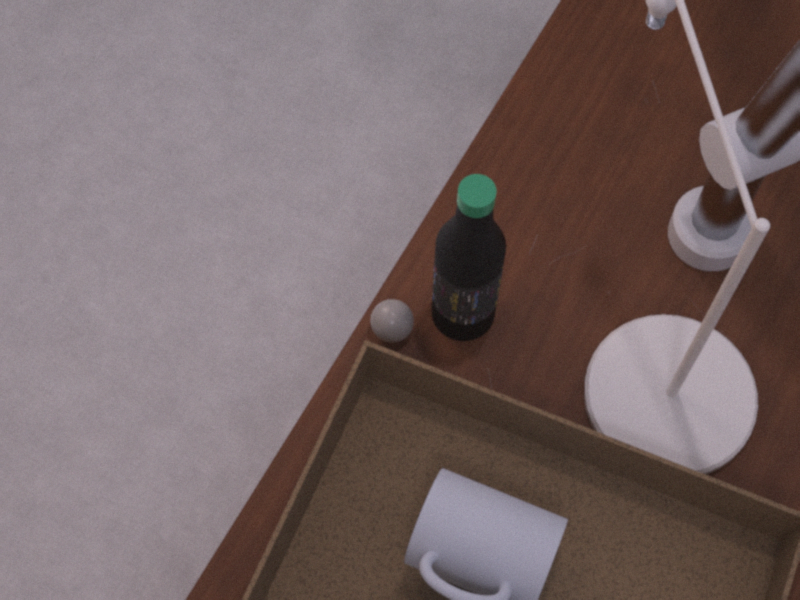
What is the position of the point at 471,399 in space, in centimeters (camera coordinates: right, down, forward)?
(6.3, 8.7, 115.0)

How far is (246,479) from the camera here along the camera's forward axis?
2.069 m

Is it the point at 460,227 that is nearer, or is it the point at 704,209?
the point at 460,227

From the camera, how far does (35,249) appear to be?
2.237m

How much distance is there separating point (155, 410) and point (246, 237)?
1.116 ft

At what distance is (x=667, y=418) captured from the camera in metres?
1.177

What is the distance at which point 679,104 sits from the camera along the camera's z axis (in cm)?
133.3

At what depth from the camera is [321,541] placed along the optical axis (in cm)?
114.0

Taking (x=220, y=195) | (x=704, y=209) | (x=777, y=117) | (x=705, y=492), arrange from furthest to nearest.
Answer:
(x=220, y=195) > (x=704, y=209) > (x=705, y=492) > (x=777, y=117)

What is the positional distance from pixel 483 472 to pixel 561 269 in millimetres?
217

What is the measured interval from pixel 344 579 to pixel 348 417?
14.5cm

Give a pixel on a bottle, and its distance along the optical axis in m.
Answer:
[468, 263], 1.086 m

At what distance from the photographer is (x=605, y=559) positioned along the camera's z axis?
1134 mm

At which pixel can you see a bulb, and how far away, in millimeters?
(658,12), 931 millimeters

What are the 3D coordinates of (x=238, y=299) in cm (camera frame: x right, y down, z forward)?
(-27.0, -0.1, 219.9)

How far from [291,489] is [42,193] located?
4.220 feet

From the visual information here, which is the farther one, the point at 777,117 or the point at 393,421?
the point at 393,421

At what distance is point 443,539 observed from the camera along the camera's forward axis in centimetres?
106.0

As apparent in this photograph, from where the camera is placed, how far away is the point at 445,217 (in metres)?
1.277
